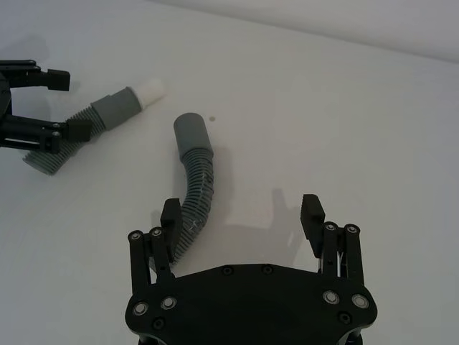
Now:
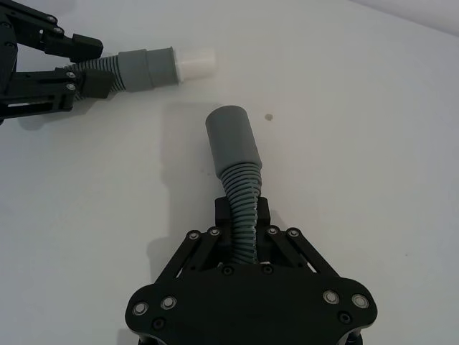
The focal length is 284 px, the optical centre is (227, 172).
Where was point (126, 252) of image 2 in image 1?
[107, 226]
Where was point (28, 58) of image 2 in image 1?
[34, 104]
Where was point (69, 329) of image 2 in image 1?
[70, 281]
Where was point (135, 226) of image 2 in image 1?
[113, 209]
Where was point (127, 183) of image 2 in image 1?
[106, 181]
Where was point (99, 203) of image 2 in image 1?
[87, 196]
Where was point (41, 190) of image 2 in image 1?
[47, 192]
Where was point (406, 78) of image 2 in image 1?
[298, 89]
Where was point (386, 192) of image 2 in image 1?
[285, 167]
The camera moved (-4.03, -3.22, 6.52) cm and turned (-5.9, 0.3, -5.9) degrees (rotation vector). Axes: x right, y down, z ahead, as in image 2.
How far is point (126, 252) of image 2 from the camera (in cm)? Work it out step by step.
In image 1: (107, 226)
Lens distortion: small
Corrected for the turn = (107, 226) rotated by (5.9, -0.3, 5.9) degrees = (103, 184)
Shift in y = 184 - 252 = -68 px
Pixels from centre = 184 - 172 = 12 px
Depth = (focal length · move down - pixels from centre · move ahead) / shift = (284 · (-3.22) - 12 · 6.52) / (-68) = (-914.48 - 78.24) / (-68) = -992.72 / (-68) = 14.6 cm
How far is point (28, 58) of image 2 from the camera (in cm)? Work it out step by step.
In image 1: (34, 104)
Lens distortion: small
Corrected for the turn = (34, 104) rotated by (5.9, -0.3, 5.9) degrees = (35, 51)
Shift in x = 35 - 28 = 7 px, too small to triangulate
Depth ≈ 18.4 cm
